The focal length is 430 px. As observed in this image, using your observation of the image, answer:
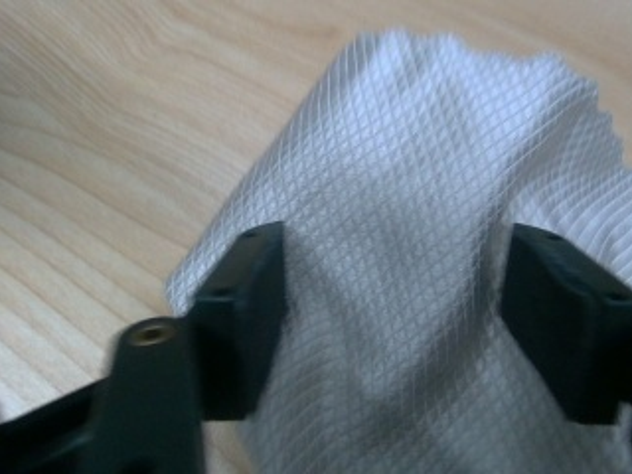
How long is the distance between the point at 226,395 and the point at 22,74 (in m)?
0.15

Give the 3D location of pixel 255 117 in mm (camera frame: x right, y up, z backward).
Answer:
(-20, 41, -150)

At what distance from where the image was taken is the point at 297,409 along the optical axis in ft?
0.29

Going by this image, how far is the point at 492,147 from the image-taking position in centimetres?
9.1

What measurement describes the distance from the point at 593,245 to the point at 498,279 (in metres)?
0.03

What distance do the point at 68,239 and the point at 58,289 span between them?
1.5 centimetres

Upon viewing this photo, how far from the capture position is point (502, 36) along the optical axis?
169mm

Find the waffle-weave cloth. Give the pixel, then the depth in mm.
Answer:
(429, 178), 91 mm

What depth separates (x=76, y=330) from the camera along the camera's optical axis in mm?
117

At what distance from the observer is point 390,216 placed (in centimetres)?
9.1

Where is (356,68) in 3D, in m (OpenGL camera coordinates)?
(0.010, 0.041, -0.104)

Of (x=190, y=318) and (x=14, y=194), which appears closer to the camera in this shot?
(x=190, y=318)

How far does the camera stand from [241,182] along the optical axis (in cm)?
10.5

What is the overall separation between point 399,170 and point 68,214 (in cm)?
10.0

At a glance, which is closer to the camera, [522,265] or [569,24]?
[522,265]

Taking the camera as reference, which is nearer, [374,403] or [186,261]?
[374,403]

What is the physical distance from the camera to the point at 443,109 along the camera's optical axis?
0.10 meters

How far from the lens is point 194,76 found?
15.9 cm
